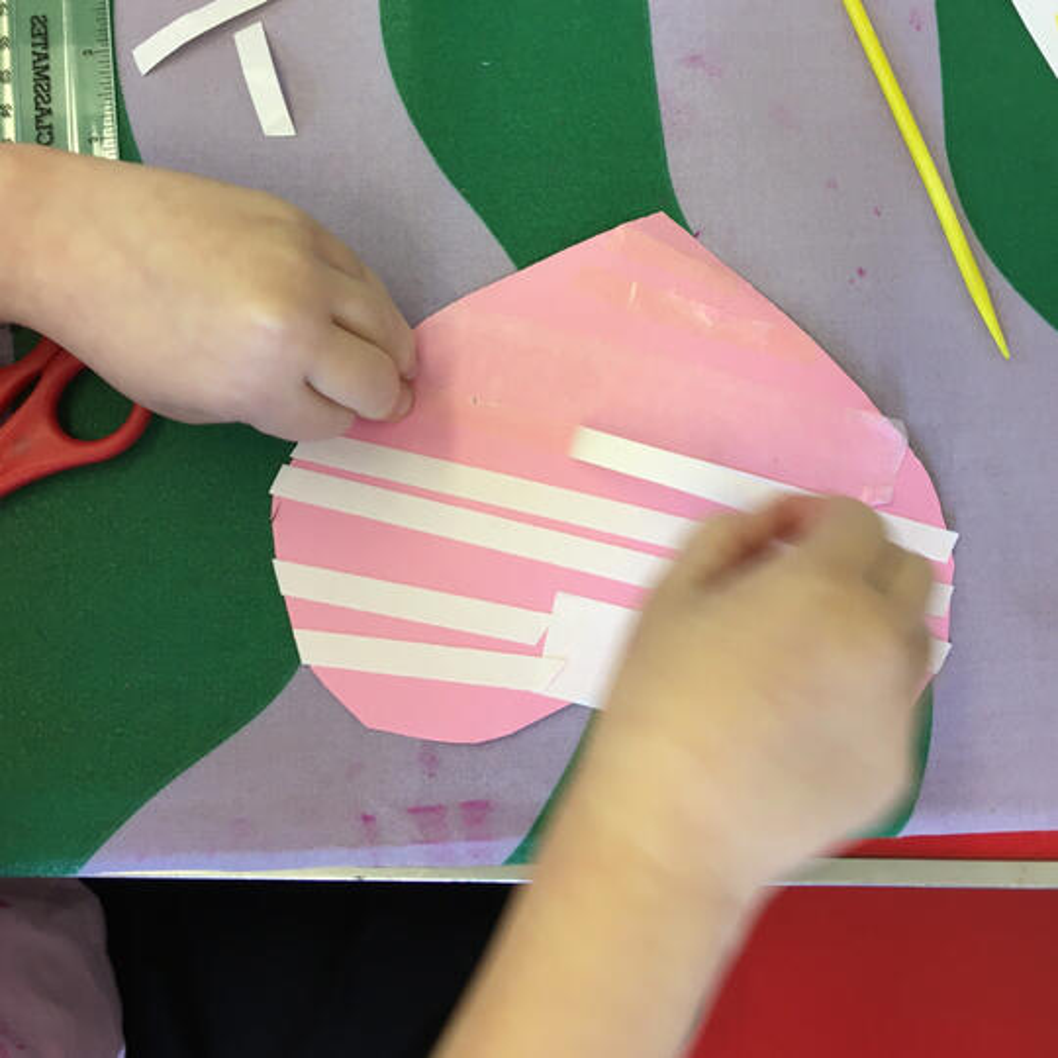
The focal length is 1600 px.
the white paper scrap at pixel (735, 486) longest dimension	110 mm
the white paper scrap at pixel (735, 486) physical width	10 mm
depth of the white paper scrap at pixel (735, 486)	451 mm
